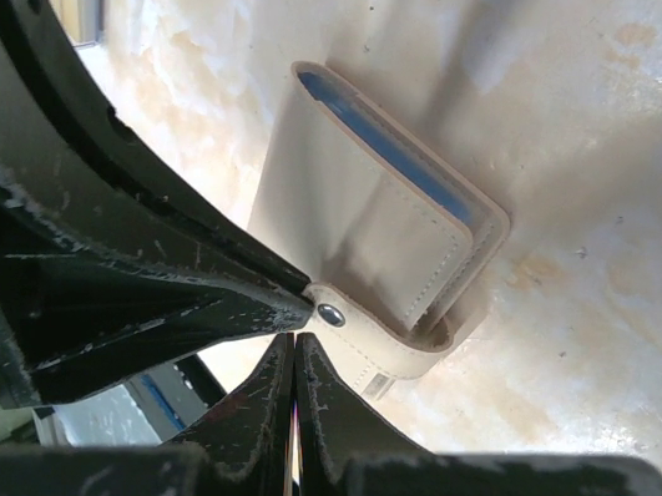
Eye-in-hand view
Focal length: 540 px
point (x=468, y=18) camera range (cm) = 12.8
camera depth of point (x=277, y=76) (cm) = 18.2
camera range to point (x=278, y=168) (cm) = 17.1
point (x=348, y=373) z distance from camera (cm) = 18.2
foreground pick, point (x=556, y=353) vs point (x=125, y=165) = point (x=125, y=165)
